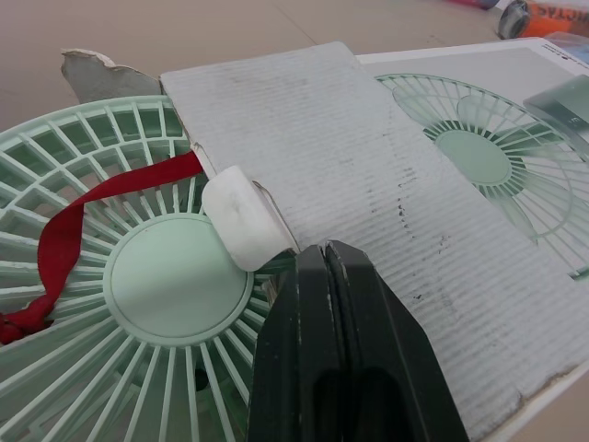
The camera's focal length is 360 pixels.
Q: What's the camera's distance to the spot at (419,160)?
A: The camera sees the spot at (419,160) at a depth of 0.131m.
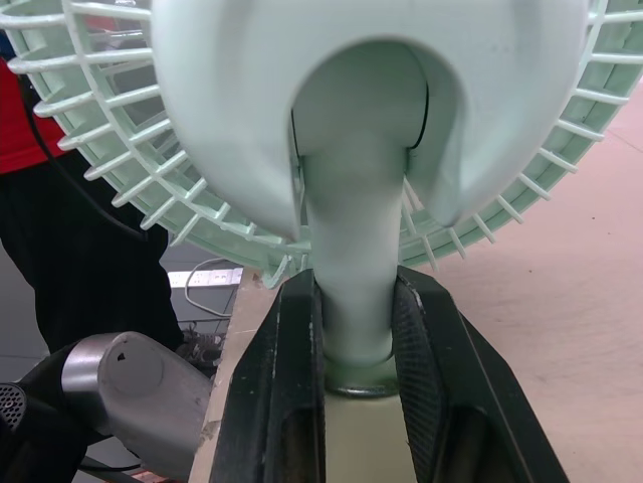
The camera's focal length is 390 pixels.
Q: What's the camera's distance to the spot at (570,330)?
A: The camera sees the spot at (570,330) at a depth of 0.222m.
